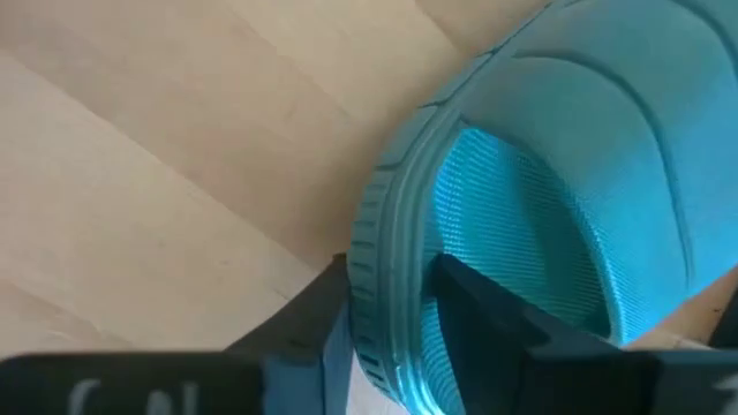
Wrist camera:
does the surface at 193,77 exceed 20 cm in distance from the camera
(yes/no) no
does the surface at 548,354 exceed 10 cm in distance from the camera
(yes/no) no
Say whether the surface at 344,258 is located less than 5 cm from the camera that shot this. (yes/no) no
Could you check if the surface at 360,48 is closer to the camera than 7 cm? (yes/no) no
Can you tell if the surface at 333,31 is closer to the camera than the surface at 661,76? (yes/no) no
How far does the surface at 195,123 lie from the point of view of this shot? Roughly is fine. 11 cm
